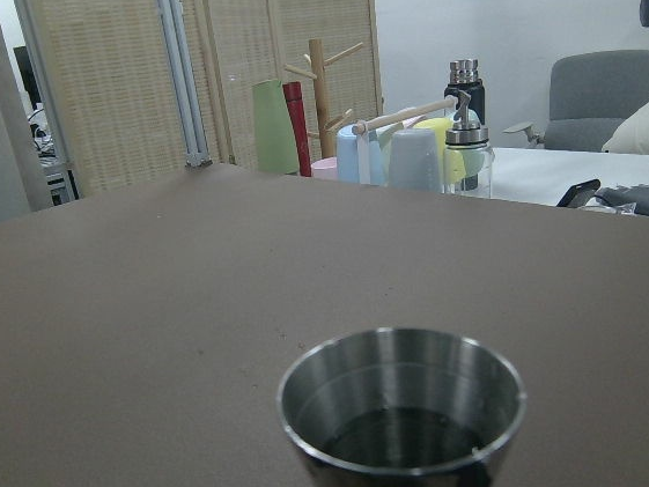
Operator: Between the spot at pixel 395,294 and the spot at pixel 57,5, which is nearer the lens?
Robot: the spot at pixel 395,294
Operator: I'm trying to tell which is farther from the camera, the spot at pixel 584,440 or the spot at pixel 102,189.
Robot: the spot at pixel 102,189
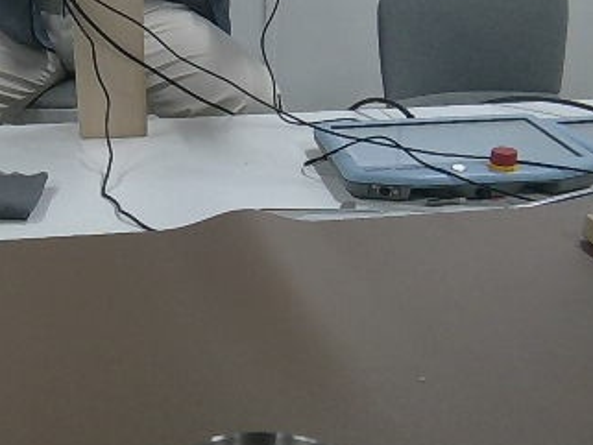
Operator: Between the spot at pixel 344,139 and the spot at pixel 314,244, which is nearer the lens?
Robot: the spot at pixel 314,244
Operator: I'm trying to tell which is farther from the camera, the spot at pixel 580,211 or the spot at pixel 159,98.
Robot: the spot at pixel 159,98
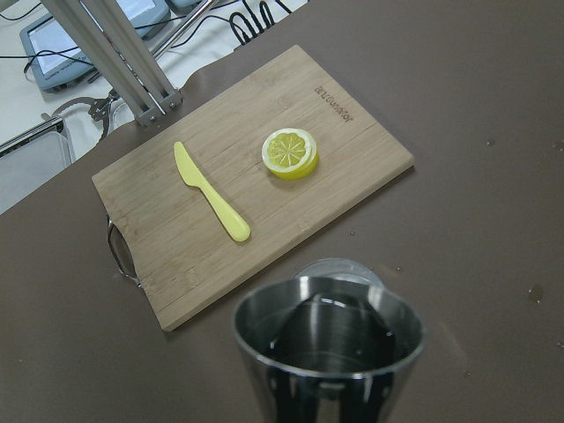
Operator: Between the spot at pixel 507,211 and the spot at pixel 100,248, which is nearer the lens?
Robot: the spot at pixel 507,211
Operator: I'm trying to tell which is farther from the camera, the spot at pixel 83,141 or the spot at pixel 37,190.
Robot: the spot at pixel 83,141
